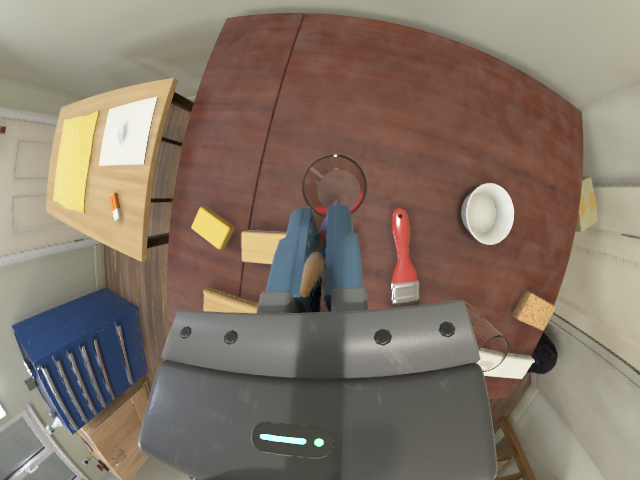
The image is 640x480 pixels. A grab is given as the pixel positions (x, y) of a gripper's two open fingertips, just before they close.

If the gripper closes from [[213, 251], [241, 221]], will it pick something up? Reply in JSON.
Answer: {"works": true}

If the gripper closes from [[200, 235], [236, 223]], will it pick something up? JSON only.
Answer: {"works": true}

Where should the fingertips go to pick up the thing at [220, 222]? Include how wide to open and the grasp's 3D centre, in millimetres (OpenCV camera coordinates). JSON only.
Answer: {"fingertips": [[204, 241], [221, 207]], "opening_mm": 82, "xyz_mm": [-212, -30, 449]}

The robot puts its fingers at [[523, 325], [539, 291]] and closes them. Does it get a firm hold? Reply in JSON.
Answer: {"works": true}

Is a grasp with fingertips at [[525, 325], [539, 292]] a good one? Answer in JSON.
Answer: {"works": true}

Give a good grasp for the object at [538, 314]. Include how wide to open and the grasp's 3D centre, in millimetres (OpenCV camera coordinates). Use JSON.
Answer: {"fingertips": [[524, 325], [540, 292]], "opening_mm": 81, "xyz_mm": [472, 153, 382]}

